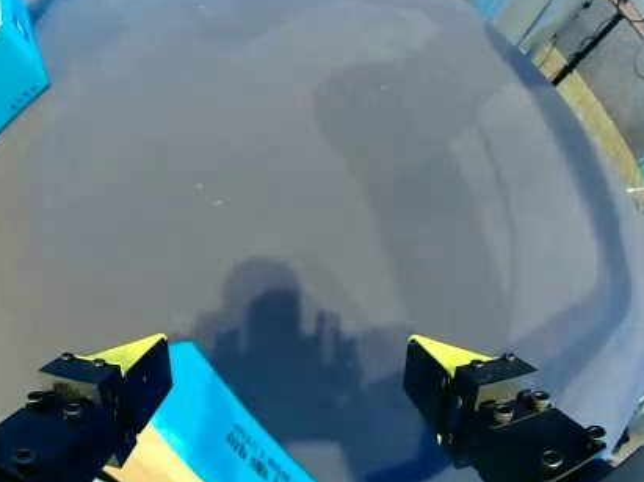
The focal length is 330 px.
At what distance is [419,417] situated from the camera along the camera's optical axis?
0.29 metres

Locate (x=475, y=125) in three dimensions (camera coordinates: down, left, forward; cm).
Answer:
(-14.1, -19.8, 37.0)

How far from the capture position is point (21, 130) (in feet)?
0.97

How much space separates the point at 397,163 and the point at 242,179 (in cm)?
16.4

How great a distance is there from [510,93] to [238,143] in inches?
15.32

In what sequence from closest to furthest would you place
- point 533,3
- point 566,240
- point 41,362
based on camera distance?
point 41,362 < point 566,240 < point 533,3

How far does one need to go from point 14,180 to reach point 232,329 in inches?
13.61

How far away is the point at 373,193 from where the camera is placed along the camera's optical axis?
33.3cm

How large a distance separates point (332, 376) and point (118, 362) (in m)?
0.24

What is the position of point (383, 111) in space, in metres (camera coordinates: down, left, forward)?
(-0.147, -0.073, 0.356)

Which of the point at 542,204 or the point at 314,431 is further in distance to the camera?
the point at 542,204

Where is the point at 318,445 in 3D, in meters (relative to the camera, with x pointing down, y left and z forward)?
(0.196, -0.001, 0.274)

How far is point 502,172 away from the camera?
0.36 m

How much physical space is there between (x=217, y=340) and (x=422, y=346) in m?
0.23

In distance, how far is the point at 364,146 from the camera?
1.126 feet

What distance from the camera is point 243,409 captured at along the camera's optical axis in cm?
26.6

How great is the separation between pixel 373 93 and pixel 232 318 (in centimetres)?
29.3

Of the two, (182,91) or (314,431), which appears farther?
(182,91)

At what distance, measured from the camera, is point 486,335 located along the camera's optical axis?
316 millimetres

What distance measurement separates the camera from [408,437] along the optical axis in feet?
0.94

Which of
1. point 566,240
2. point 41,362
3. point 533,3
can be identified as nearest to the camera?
point 41,362

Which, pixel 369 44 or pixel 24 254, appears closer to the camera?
pixel 24 254

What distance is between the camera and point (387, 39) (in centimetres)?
38.5
